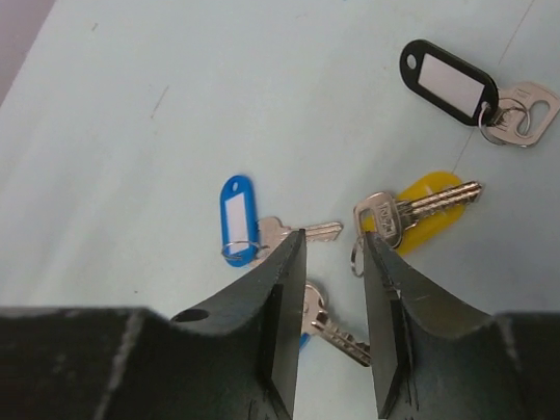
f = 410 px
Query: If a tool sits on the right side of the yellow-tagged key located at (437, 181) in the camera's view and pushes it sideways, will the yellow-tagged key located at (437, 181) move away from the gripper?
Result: no
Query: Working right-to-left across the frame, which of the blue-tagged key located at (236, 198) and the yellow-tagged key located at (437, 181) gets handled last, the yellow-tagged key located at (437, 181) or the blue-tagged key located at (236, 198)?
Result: the blue-tagged key
